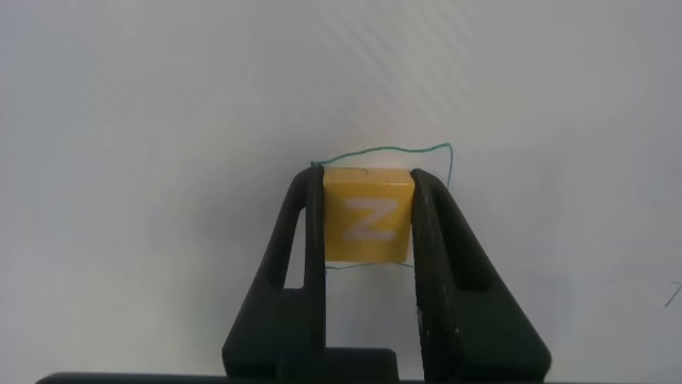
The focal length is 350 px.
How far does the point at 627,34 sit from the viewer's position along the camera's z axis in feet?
0.348

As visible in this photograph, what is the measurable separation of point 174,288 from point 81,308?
0.041m

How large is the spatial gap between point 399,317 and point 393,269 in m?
0.025

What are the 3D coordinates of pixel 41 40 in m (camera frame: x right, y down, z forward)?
(-0.088, -0.046, 0.102)

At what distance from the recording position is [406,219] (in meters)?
0.116

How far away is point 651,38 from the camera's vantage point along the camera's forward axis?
107 mm

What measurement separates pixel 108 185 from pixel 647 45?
0.183m

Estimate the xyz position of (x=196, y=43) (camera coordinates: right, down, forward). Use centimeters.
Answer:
(-4.3, -4.6, 10.3)

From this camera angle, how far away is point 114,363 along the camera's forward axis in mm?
152

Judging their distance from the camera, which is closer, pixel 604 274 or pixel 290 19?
pixel 290 19

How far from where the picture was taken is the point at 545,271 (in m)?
0.140

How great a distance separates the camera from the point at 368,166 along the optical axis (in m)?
0.120

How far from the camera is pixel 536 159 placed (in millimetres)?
121

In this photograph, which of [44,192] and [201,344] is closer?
[44,192]

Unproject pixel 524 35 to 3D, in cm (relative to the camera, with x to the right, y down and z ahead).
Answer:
(5.7, -4.9, 10.5)

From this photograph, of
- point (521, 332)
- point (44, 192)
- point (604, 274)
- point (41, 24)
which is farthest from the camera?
point (604, 274)

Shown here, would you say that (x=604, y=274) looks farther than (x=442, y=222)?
Yes

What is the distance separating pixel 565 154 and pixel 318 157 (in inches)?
3.42

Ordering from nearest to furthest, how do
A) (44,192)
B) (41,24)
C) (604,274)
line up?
(41,24), (44,192), (604,274)

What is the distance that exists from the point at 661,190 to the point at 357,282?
119 mm

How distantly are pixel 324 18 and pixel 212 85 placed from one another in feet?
0.132

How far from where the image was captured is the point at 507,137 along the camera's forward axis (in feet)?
0.387

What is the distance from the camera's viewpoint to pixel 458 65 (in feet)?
0.355
